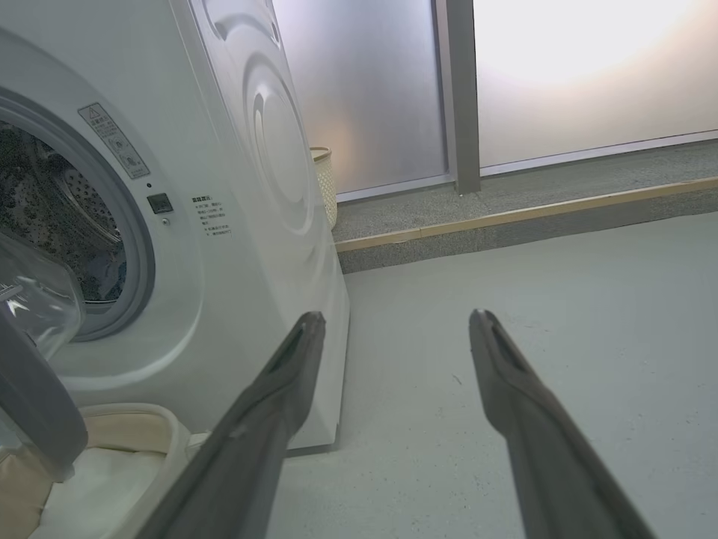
measured depth of point (674,319) (m): 0.74
distance from camera to point (406,119) (m): 1.30
range offset point (357,111) behind point (443,485) (m): 0.72
point (513,143) depth (from camera) (m): 1.34
camera depth of point (321,127) (m): 1.32
point (395,158) range from camera (m): 1.37
